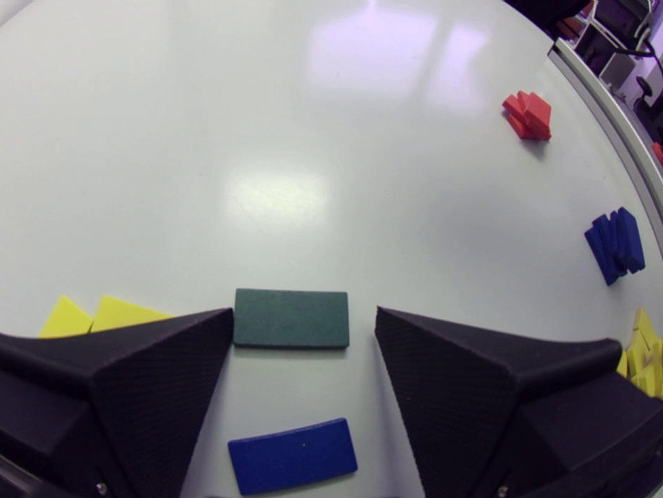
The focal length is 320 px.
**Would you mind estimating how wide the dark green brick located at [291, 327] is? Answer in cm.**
2 centimeters.

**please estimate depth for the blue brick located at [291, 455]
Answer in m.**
0.09 meters.

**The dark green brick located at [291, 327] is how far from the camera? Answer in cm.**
11 centimeters.

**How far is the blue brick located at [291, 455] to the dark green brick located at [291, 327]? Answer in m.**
0.05 meters.

